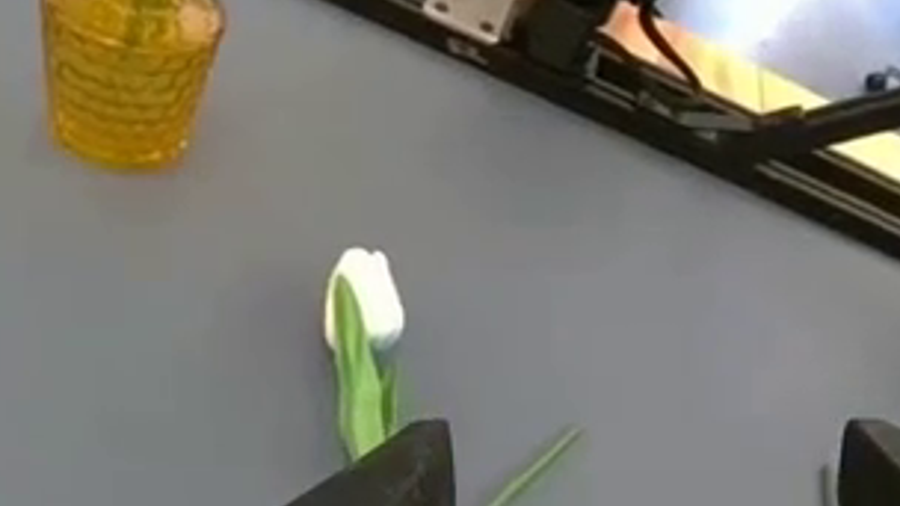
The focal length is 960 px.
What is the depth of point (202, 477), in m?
0.354
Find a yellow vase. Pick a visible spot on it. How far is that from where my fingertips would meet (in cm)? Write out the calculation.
Where the fingertips would meet: pixel (649, 470), depth ≈ 11.0 cm
Yellow vase: pixel (131, 22), depth ≈ 39.0 cm
Forward = object depth - fingertip depth = 39.0 - 11.0 = 28.0 cm
Right of the fingertips ≈ -18.6 cm
Down from the fingertips ≈ -13.4 cm
Total distance = sqrt(forward^2 + right^2 + down^2) = sqrt(28.0^2 + (-18.6)^2 + (-13.4)^2) = 36.2 cm
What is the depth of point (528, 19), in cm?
60.4
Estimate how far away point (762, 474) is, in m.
0.476
